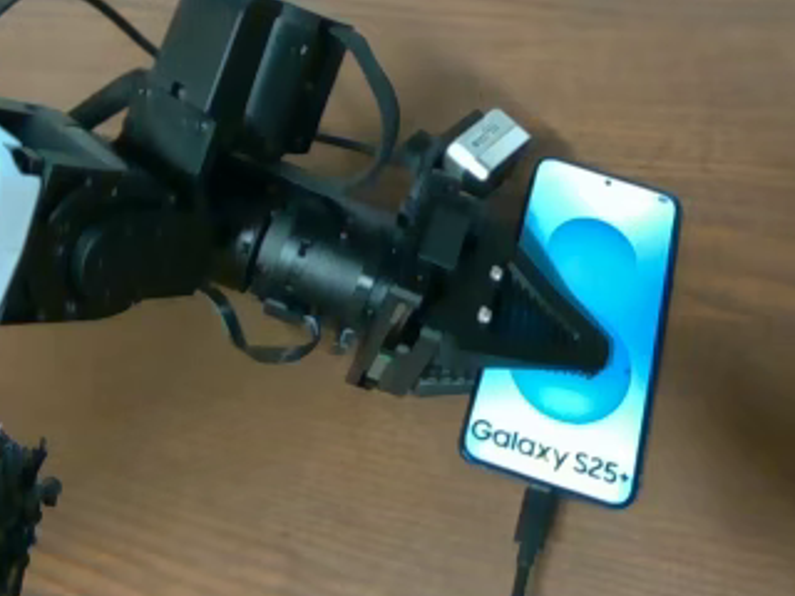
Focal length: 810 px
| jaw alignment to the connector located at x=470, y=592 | Right by 0.023 m / down by 0.208 m. |
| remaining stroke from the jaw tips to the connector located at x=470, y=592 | 0.160 m. |
